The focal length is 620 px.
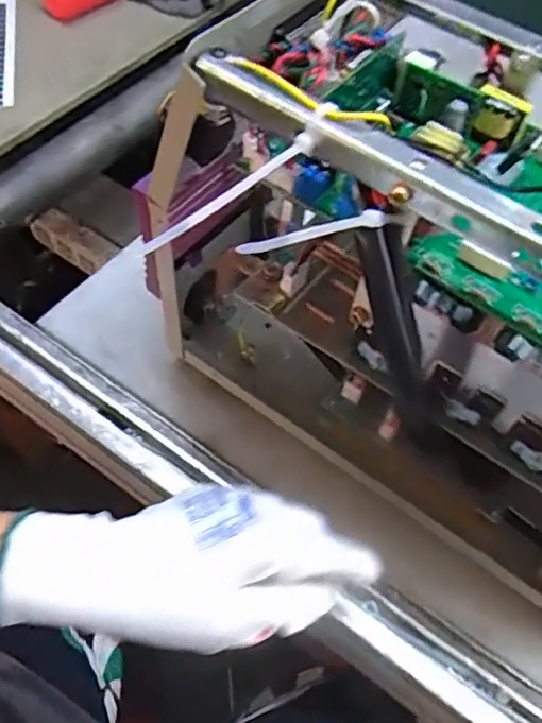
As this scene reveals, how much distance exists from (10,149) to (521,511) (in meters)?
0.535

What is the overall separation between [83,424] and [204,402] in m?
0.086

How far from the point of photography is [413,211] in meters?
0.252

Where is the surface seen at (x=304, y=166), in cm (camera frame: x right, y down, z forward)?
(1.5, -8.8, 28.4)

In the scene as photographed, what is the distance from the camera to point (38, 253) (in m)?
0.882

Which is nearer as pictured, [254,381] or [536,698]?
[536,698]

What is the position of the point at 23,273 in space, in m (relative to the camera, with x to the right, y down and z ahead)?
(-0.346, -0.123, 0.873)

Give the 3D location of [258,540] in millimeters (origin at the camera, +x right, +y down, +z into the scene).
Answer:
(-6, 84, 289)

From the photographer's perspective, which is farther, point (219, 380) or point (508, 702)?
point (219, 380)

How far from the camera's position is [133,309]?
1.583 ft

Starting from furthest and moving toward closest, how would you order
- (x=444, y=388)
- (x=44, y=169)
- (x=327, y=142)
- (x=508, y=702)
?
1. (x=44, y=169)
2. (x=508, y=702)
3. (x=444, y=388)
4. (x=327, y=142)

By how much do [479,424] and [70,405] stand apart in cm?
27.4

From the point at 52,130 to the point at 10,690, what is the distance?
0.492 meters

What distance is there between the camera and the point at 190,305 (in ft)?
1.493

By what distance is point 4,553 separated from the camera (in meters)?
0.272

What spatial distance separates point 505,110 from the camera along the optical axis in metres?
0.308

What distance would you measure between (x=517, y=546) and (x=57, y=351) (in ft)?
1.121

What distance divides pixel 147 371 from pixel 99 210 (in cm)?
46.8

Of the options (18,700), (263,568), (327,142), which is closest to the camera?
(327,142)

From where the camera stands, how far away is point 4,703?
42.5 cm

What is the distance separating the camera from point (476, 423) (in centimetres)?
32.9

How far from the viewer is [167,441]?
1.416 ft
